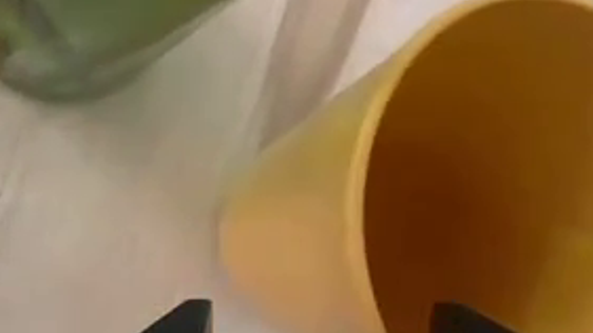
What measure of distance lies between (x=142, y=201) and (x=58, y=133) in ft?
0.111

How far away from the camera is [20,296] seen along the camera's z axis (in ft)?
0.662

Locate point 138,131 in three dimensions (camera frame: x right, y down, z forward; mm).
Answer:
(-52, -11, 223)

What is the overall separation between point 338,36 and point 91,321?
0.133 meters

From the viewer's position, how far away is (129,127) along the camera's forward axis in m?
0.222

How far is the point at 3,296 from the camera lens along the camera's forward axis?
20.0 cm

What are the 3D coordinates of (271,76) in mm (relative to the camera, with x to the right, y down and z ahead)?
(-9, -31, 244)

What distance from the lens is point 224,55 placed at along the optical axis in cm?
23.8

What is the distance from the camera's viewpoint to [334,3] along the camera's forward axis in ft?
0.846

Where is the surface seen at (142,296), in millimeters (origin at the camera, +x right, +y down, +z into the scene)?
(-50, 42, 216)

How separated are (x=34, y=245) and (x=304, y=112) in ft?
0.336

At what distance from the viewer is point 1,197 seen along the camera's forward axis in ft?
0.667

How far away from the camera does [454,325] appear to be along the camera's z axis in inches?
3.79

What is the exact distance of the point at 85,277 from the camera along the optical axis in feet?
0.690

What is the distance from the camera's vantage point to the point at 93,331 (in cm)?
20.9

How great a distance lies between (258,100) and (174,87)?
3.0 centimetres
